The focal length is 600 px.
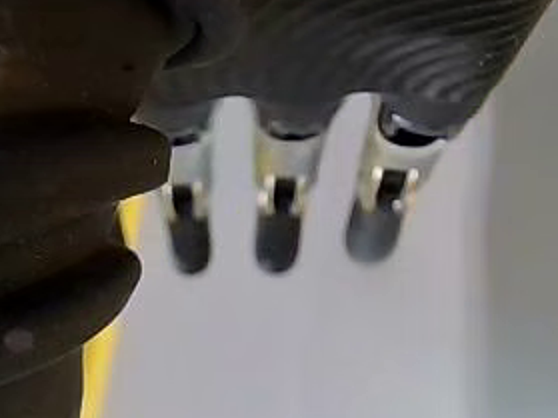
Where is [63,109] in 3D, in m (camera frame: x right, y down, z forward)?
(-0.022, -0.010, 0.062)

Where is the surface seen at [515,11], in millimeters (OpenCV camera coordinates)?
(33, -27, 99)

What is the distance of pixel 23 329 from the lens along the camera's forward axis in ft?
0.199

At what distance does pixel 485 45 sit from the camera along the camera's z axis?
0.105 meters

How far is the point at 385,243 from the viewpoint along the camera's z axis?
20.2 cm

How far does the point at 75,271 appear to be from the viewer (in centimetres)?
6.7

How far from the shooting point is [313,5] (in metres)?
0.089

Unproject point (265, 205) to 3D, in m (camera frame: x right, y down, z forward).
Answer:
(-0.004, -0.001, 0.169)

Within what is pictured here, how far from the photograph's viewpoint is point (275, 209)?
6.37 inches

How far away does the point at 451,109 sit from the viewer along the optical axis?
0.119 m

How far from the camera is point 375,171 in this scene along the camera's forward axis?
165 millimetres

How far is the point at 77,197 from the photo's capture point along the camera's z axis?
6.2 cm
